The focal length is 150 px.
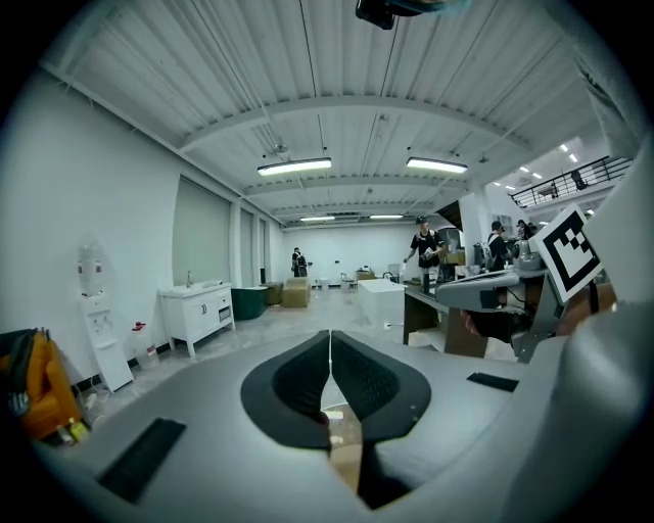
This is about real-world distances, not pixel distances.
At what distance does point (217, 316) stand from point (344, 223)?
14.807 ft

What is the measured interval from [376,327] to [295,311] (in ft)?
6.333

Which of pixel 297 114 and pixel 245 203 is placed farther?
pixel 245 203

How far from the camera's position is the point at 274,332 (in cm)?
231.2

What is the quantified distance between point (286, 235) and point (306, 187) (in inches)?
101.47

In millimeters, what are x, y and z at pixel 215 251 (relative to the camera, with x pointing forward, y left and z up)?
(2815, 2358, 79)

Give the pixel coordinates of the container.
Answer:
(344, 455)

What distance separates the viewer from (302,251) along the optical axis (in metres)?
5.482

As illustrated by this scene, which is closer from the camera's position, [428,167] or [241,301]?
[428,167]

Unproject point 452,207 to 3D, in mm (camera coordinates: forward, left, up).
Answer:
(4358, -4326, 1659)

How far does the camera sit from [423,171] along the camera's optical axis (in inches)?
113.79

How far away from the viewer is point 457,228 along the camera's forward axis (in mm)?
4646

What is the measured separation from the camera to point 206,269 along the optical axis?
254.7 centimetres

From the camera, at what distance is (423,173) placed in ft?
9.737

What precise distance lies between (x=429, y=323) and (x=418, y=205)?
438.8cm

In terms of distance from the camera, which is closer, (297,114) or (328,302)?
(297,114)

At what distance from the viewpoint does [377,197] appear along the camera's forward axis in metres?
4.485

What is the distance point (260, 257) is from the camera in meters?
4.860
